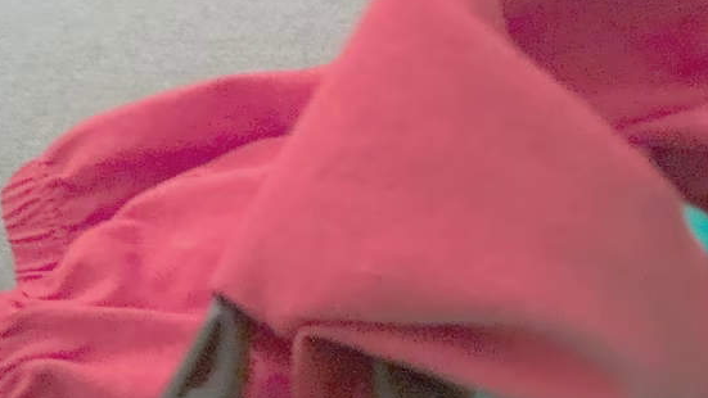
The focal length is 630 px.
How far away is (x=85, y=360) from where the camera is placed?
116mm

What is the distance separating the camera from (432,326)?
80mm

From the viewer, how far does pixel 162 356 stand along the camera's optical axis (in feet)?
0.39

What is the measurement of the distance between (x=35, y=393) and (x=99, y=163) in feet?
0.22

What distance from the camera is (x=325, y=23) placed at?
0.26m

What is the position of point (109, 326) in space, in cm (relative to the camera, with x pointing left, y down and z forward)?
(4.8, 2.5, 12.0)

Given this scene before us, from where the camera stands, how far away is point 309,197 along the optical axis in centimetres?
8.8

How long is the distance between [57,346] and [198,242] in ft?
0.12

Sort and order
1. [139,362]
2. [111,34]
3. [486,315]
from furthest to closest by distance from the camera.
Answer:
[111,34]
[139,362]
[486,315]

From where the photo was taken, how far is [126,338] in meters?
0.12

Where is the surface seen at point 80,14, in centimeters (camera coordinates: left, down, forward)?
(14.9, -10.0, 34.2)

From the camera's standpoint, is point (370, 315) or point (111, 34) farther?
point (111, 34)

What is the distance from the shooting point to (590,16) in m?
0.11

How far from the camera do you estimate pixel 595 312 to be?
0.236ft

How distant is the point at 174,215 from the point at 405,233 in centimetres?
7.7

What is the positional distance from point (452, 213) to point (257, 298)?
1.22 inches

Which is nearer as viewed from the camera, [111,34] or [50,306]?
[50,306]

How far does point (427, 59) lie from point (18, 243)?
0.13m

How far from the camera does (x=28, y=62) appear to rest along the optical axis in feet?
1.03

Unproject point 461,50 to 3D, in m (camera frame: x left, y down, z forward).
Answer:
(-0.014, -0.019, 0.086)

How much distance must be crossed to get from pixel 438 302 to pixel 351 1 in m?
0.21

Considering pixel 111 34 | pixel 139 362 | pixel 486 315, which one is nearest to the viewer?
pixel 486 315
